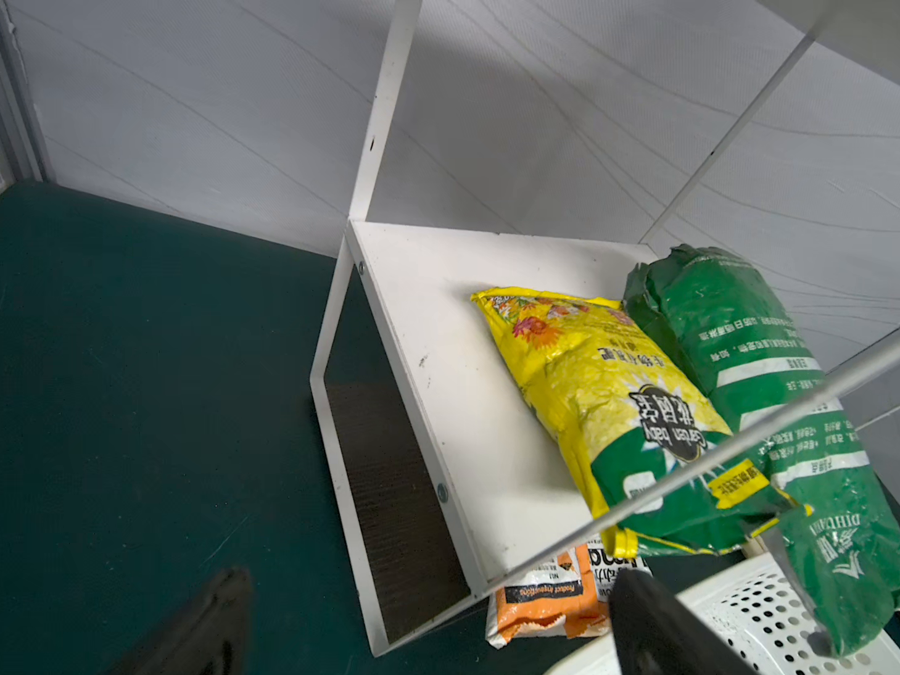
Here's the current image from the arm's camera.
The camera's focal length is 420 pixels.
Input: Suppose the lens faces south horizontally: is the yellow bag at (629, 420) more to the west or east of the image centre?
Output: West
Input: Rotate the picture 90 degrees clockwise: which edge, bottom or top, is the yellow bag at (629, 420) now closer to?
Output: Bottom
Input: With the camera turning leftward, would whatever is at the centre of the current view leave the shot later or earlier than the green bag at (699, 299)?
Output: Later
